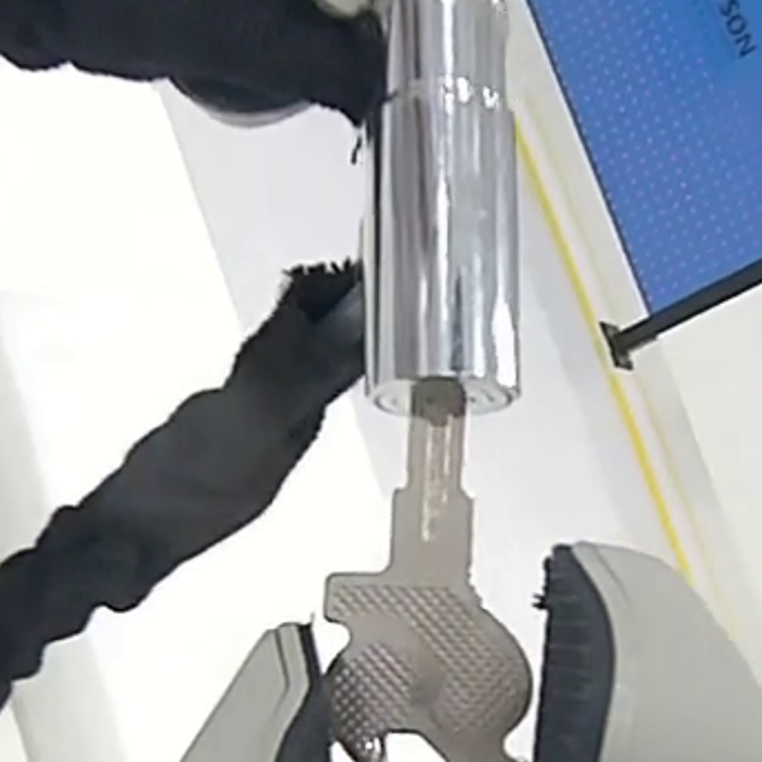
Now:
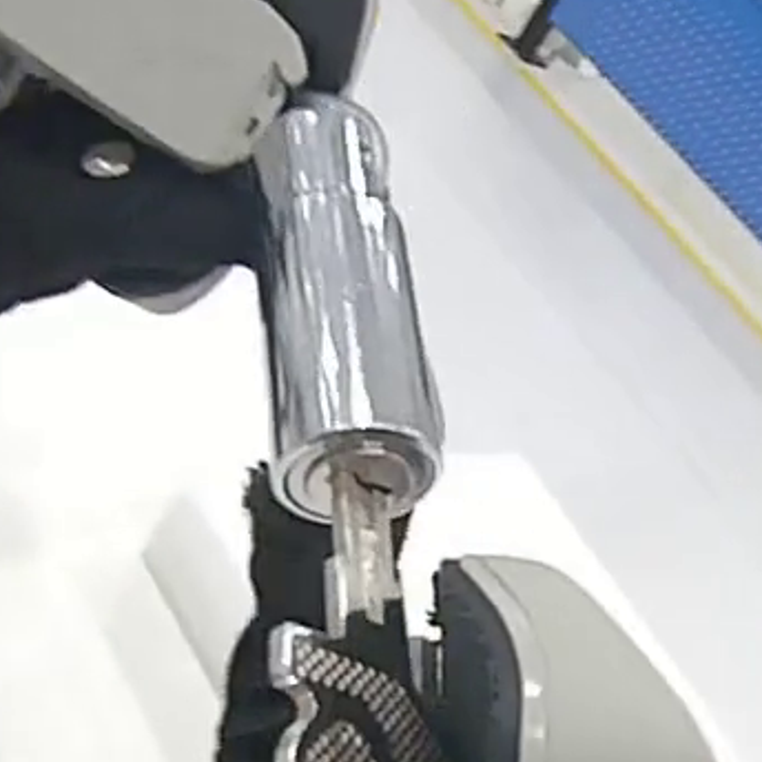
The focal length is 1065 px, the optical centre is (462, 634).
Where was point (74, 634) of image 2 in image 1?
out of view
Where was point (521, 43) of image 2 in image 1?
out of view
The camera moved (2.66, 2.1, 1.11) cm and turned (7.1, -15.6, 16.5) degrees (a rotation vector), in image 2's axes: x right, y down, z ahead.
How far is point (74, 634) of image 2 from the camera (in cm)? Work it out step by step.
In image 1: out of view, so can't triangulate
Depth by eye ≈ 38.6 cm
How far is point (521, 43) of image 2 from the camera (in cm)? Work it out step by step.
In image 1: out of view, so can't triangulate
Depth by eye ≈ 362.3 cm
